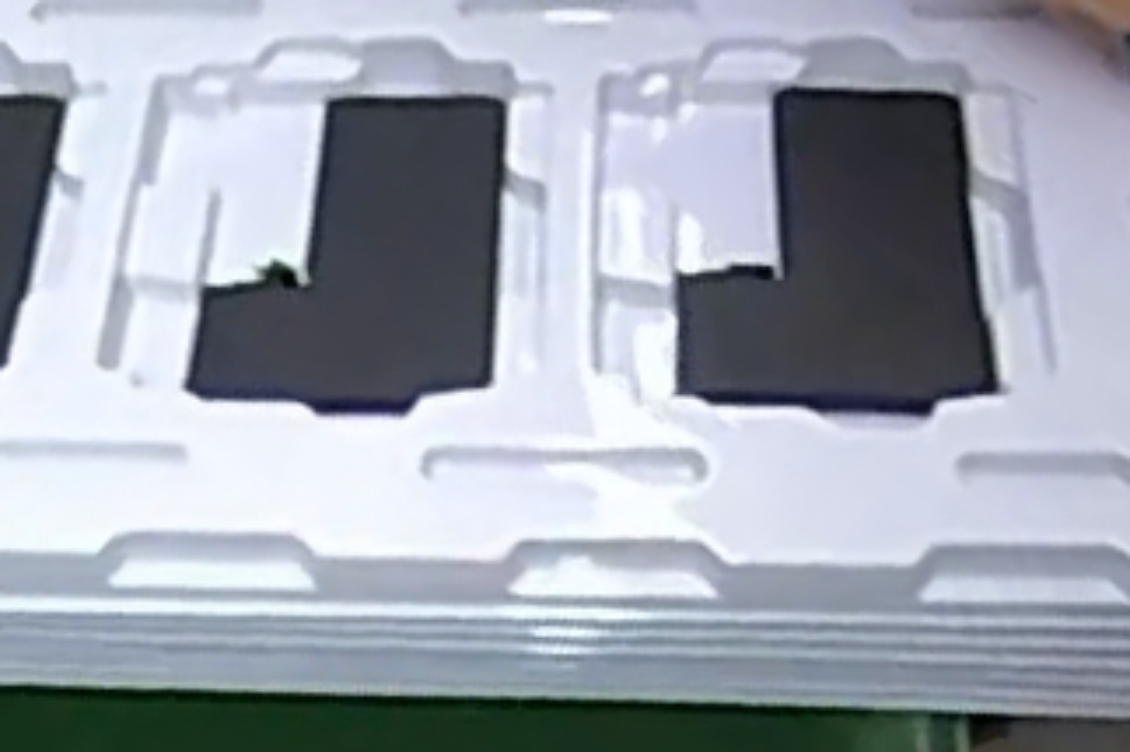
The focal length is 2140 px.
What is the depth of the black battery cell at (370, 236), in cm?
42.7
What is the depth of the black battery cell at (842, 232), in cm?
42.0
